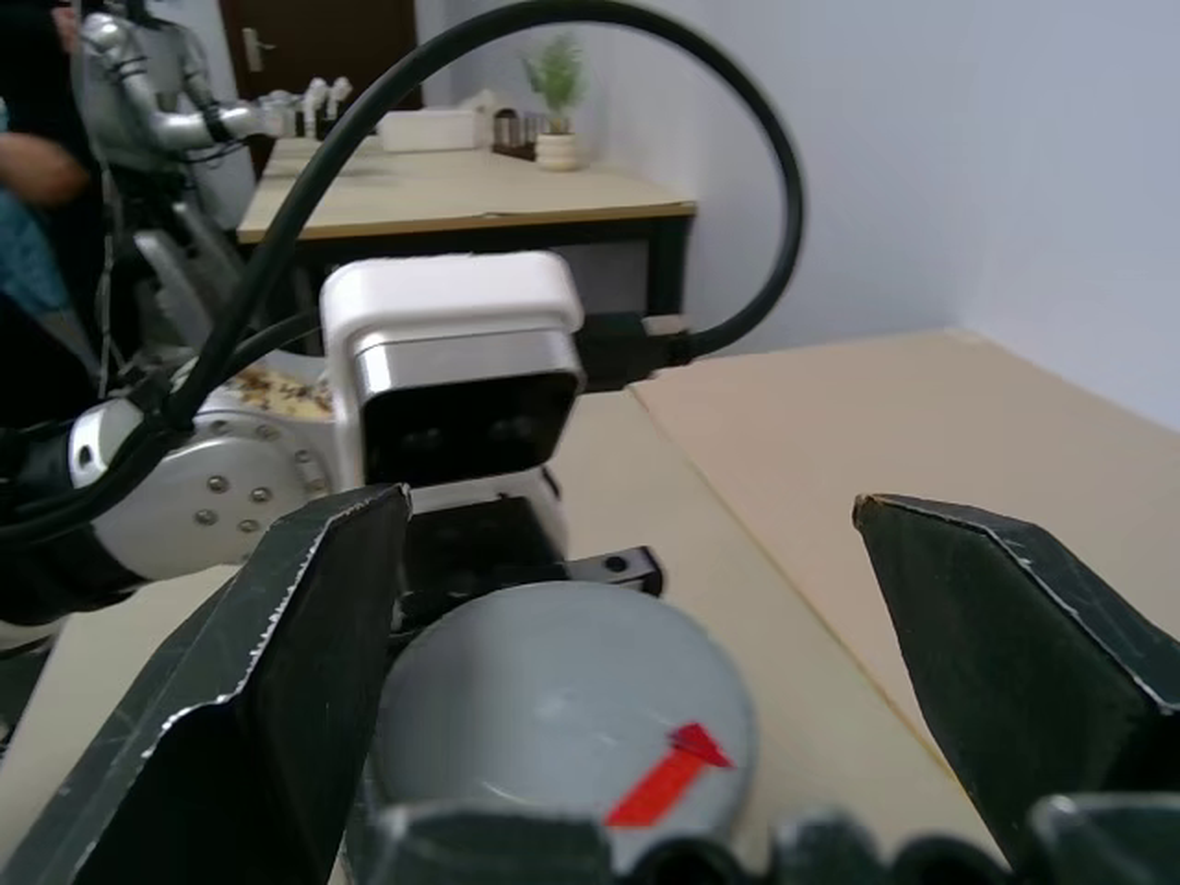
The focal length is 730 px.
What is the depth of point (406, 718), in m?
0.098
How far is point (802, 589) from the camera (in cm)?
40.9
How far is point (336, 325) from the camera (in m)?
0.129
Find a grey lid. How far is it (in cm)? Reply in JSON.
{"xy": [546, 692], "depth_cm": 10.0}
